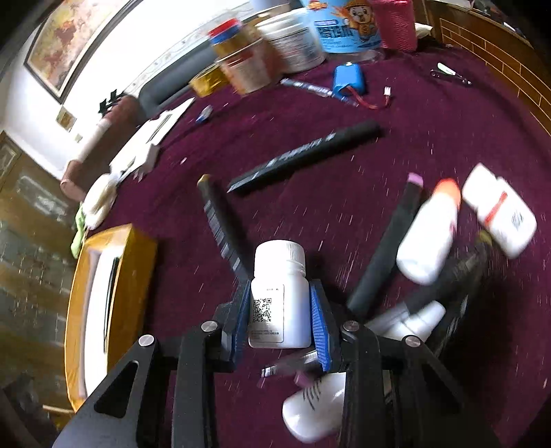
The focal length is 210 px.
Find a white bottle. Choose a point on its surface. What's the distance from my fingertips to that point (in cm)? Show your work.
Where the fingertips would meet: at (278, 291), depth ≈ 12.9 cm
White bottle: at (281, 293), depth ≈ 10.5 cm
Forward = object depth − fingertip depth = 10.5 − 12.9 = -2.4 cm
Right of the fingertips ≈ 0.1 cm
Down from the fingertips ≈ -0.6 cm
Straight-line distance = √(forward² + right² + down²) = √((-2.4)² + 0.1² + (-0.6)²) = 2.5 cm
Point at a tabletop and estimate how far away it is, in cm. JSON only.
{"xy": [344, 192], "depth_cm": 14.6}
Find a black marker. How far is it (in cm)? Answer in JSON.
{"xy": [224, 227], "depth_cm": 16.2}
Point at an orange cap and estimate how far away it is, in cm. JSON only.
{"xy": [447, 188], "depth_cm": 9.5}
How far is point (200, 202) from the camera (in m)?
0.210
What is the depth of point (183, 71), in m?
0.983
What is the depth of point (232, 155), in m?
0.223
